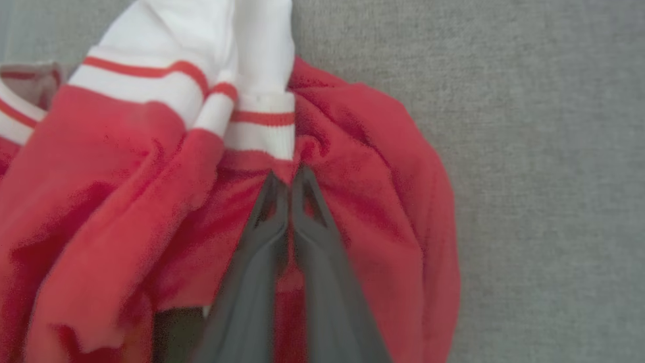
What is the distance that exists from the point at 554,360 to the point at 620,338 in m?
0.022

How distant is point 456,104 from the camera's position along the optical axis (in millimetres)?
120

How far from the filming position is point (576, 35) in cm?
11.5

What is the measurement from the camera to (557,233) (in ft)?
0.371

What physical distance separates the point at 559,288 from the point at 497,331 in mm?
25

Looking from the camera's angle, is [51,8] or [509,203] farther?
[51,8]

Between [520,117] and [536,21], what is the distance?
3.8cm

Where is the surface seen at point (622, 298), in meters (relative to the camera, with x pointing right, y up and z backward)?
(0.100, -0.039, -0.109)

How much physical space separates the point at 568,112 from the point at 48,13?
9.65 inches

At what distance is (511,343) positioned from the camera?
0.115m

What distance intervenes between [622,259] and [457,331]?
0.196ft

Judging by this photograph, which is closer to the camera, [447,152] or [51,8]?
[447,152]

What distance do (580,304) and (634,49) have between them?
92 millimetres

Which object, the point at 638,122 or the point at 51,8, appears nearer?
the point at 638,122

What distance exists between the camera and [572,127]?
11.4cm

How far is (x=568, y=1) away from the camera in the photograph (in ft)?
0.381

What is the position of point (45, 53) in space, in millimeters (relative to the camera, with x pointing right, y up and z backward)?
(-143, 65, -149)

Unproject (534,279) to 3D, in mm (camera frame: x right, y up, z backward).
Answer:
(72, -33, -114)

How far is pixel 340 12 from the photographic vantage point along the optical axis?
0.130 metres

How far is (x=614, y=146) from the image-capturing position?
0.111 metres

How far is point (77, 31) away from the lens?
0.148m
